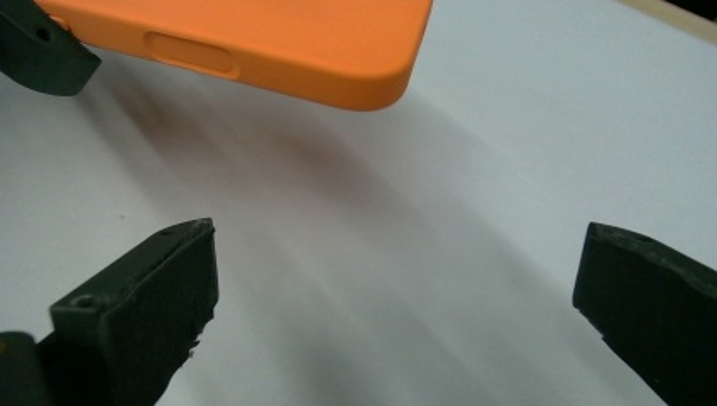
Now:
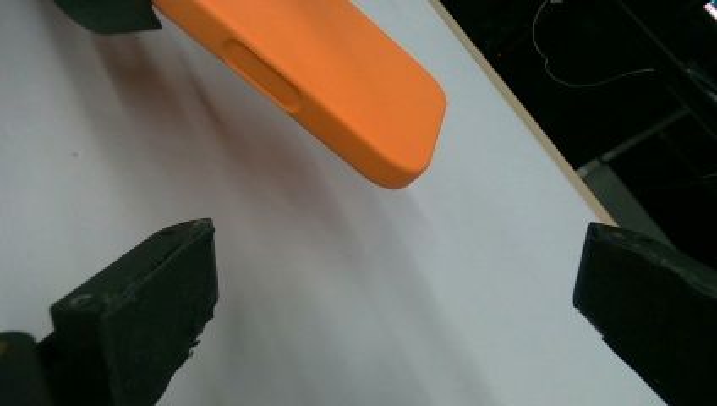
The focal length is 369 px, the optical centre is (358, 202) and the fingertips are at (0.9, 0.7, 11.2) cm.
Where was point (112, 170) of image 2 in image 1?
[157, 216]
